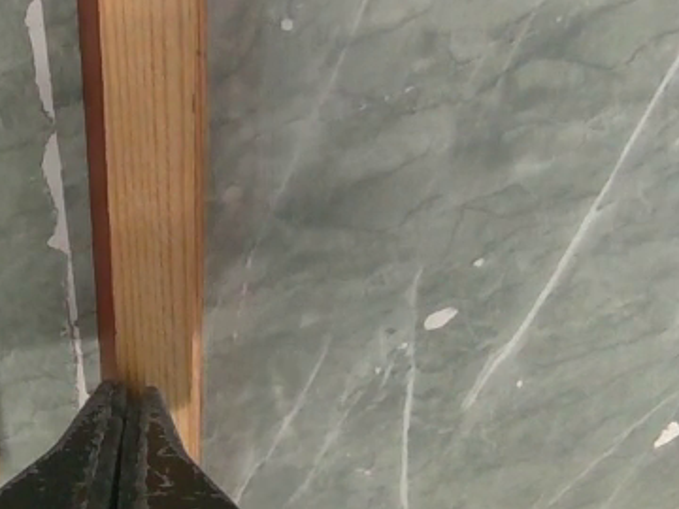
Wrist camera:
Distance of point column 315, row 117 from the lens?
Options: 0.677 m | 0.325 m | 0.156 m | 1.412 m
0.156 m

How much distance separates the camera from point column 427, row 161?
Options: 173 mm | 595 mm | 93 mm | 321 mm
173 mm

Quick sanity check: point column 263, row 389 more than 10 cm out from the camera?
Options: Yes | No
Yes

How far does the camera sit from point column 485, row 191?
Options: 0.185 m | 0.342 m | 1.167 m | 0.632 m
0.185 m

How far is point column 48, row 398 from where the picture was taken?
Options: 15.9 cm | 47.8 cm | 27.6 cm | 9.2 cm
15.9 cm

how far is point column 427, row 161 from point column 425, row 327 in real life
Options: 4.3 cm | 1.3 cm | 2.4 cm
4.3 cm

